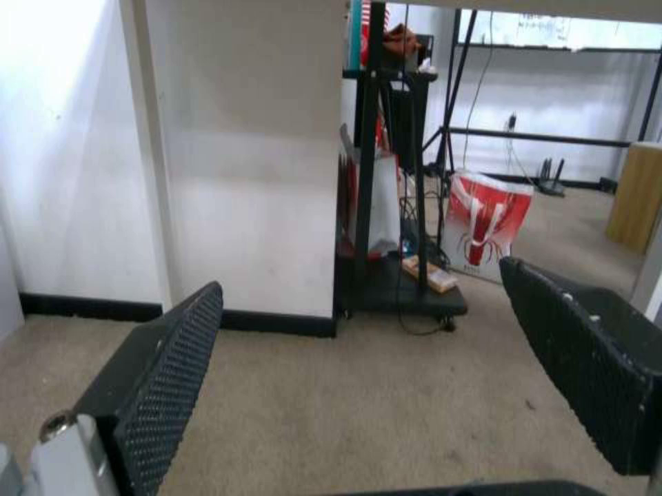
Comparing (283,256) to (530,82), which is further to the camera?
(530,82)

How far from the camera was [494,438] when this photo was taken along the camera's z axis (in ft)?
2.454

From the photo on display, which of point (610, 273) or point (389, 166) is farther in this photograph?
point (610, 273)

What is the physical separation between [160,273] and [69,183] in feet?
1.051

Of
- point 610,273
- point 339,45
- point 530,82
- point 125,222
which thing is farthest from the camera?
point 530,82

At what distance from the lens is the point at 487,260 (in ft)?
4.382

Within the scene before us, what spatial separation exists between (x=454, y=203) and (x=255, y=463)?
3.475 ft

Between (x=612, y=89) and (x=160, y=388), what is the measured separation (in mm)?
3674

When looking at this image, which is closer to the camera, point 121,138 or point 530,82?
point 121,138

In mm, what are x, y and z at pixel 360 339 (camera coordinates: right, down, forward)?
(88, 194, 1003)

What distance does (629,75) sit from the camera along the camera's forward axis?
269.1 cm

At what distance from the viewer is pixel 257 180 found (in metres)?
0.876

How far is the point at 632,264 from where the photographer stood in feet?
5.482

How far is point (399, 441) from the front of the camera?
72.6cm

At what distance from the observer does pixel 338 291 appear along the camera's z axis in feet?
3.487

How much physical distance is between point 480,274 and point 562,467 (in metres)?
0.739

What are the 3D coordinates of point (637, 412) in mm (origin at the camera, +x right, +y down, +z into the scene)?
(63, 25, 69)

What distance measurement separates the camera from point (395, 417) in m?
0.778

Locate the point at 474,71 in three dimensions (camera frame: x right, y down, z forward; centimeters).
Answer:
(116.1, -110.2, 273.1)

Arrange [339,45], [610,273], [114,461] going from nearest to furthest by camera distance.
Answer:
[114,461], [339,45], [610,273]

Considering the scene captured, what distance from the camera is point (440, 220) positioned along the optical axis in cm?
150.0

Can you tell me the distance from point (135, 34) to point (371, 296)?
0.776 m

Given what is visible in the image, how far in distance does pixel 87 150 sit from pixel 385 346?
89.7cm
